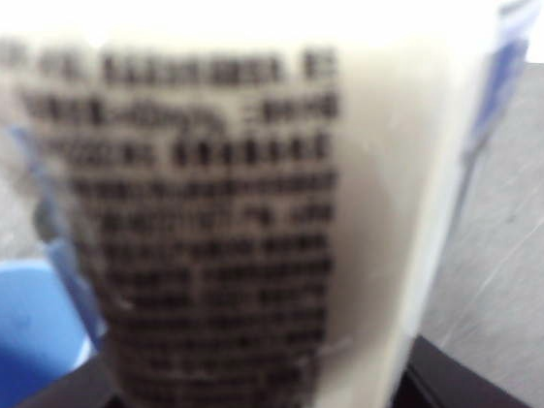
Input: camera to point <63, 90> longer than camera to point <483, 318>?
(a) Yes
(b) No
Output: b
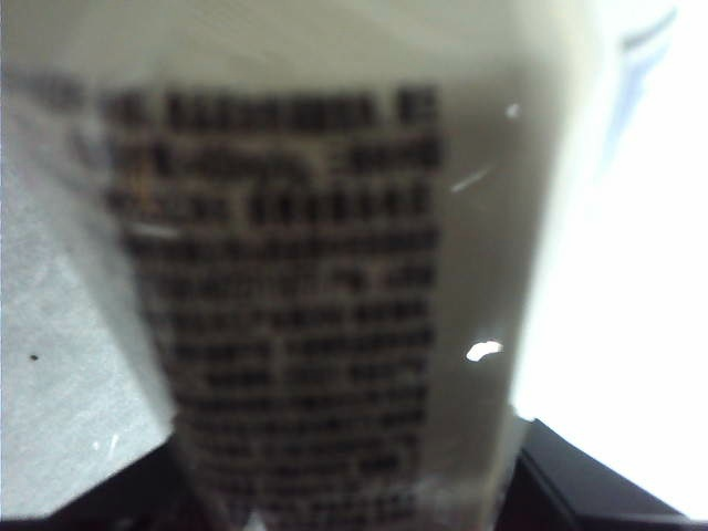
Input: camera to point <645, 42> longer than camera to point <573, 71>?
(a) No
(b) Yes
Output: b
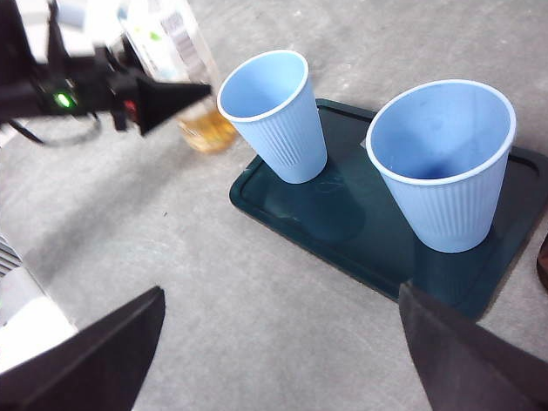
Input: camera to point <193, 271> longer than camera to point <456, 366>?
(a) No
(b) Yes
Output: b
